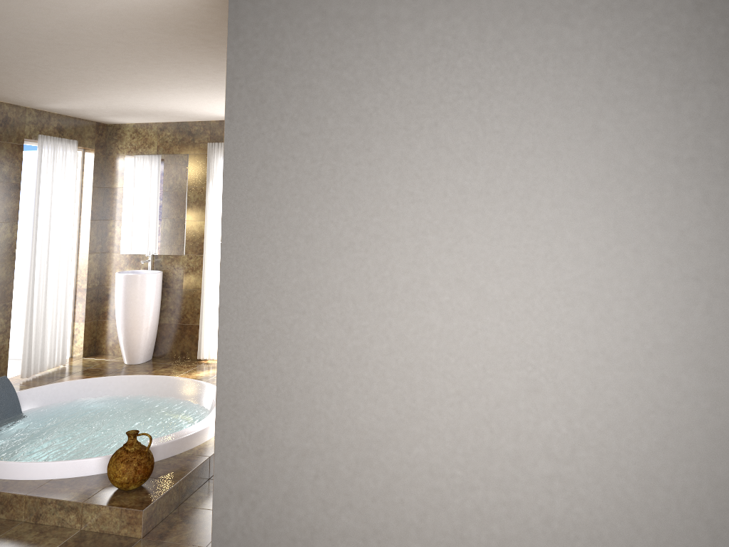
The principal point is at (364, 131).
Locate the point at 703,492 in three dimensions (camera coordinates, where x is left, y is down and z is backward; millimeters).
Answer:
(-1033, 1100, -1877)

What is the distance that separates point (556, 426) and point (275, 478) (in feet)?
3.27

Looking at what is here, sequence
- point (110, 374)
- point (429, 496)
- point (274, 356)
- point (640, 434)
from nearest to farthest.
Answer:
point (640, 434)
point (429, 496)
point (274, 356)
point (110, 374)

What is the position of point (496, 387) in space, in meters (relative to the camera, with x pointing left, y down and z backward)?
(-0.44, 0.85, -2.05)

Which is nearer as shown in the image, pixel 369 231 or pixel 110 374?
pixel 369 231

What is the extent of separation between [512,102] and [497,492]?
1.29 metres

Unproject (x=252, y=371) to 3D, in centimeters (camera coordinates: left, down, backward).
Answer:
(41, 88, -226)

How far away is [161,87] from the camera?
15.8 ft

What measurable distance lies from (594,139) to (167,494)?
2765 millimetres

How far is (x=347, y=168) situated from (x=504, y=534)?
51.4 inches

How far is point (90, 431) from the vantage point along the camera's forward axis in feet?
13.5

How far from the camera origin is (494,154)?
215cm

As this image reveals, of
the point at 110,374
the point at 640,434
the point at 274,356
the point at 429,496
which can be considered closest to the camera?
the point at 640,434

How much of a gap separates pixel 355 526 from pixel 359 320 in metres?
0.69

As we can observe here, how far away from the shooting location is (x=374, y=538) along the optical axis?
2085mm

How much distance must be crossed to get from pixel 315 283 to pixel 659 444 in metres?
1.22

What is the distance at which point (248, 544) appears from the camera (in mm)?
2181

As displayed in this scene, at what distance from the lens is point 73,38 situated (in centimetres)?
344

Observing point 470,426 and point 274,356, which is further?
point 274,356

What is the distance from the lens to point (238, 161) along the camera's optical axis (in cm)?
237

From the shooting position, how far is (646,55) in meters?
2.07

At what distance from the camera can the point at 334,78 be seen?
2319 millimetres

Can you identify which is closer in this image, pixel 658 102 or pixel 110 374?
pixel 658 102
